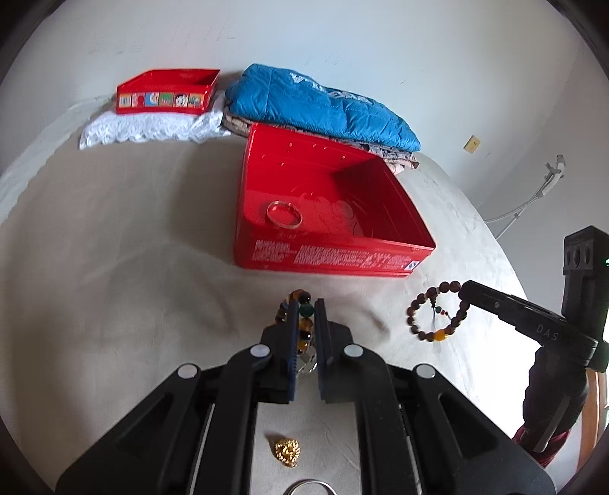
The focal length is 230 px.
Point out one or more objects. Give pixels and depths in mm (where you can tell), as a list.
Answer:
- multicoloured bead bracelet [305, 324]
- red box lid [168, 93]: 338 mm
- silver bangle [284, 214]
- silver ring [310, 487]
- brown wooden bead bracelet [438, 316]
- gold pendant [287, 451]

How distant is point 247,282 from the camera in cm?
23.4

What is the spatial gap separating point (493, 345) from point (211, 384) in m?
0.46

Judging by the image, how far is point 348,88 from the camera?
620mm

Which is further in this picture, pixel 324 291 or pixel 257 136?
pixel 257 136

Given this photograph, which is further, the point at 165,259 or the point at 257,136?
the point at 257,136

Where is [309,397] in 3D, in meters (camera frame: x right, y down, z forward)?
(0.003, 0.132, 0.181)

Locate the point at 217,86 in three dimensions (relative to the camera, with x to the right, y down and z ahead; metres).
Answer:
(-0.262, -0.488, 0.536)

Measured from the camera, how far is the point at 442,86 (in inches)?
24.41

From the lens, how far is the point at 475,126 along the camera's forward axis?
77.1 cm

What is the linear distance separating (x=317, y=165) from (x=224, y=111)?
0.758 ft

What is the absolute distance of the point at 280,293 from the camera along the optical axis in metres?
0.24

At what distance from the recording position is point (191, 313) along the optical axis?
0.19 meters

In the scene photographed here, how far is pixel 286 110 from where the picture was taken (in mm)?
402

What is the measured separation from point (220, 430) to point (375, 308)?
0.25 meters

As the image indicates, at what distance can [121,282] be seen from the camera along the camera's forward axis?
0.588 ft

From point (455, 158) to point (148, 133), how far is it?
1.21 metres

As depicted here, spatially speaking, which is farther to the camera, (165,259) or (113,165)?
(113,165)
